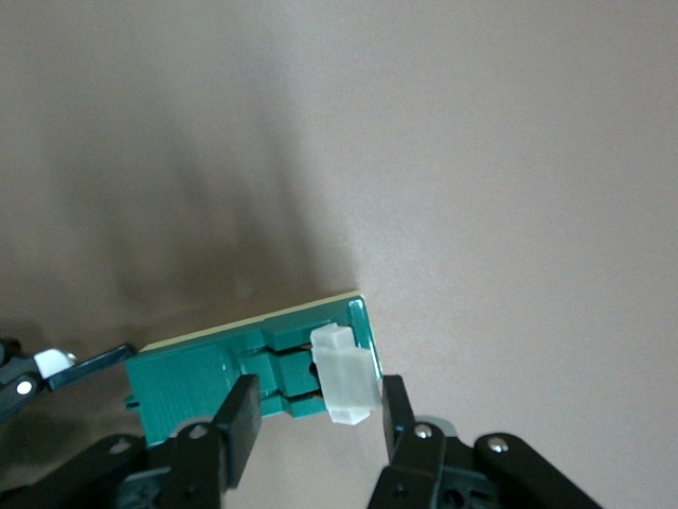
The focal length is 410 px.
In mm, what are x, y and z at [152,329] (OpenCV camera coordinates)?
(-103, 40, 222)

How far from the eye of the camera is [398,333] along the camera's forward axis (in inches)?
9.17

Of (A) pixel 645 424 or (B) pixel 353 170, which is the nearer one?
(B) pixel 353 170

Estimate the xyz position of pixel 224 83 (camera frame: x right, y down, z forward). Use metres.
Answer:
(-0.063, -0.092, 0.217)

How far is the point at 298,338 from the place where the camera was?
7.14 inches

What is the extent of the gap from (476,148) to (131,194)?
19.0cm

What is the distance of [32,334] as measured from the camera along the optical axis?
217 millimetres

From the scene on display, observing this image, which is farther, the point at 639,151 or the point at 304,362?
the point at 639,151

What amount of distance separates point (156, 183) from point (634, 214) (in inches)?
10.74

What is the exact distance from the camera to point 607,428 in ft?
0.812

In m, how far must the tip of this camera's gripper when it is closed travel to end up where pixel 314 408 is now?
0.022

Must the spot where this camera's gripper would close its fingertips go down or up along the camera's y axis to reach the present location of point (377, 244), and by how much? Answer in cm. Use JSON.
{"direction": "up", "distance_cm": 6.6}

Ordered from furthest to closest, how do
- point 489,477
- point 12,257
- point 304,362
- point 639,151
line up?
point 639,151
point 12,257
point 304,362
point 489,477

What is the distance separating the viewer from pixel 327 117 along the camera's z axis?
0.222 meters

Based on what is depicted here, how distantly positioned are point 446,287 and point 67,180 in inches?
8.39

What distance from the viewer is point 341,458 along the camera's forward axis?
0.771 ft

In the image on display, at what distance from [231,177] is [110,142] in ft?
0.214

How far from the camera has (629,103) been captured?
23.5 centimetres

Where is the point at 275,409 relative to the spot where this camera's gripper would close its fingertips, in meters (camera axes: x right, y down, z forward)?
(-0.021, 0.015, 0.034)

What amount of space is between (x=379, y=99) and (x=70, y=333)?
210 mm

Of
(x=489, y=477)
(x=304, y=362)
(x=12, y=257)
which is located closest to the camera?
(x=489, y=477)

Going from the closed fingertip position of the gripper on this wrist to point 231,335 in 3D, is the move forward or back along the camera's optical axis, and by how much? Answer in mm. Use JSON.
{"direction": "forward", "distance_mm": 32}

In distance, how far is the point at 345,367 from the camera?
0.163 m

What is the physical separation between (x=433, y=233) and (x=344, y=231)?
50 mm

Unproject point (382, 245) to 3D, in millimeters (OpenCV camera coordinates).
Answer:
(23, -6, 229)

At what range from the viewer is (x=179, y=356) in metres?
0.195

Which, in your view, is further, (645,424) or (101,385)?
(645,424)
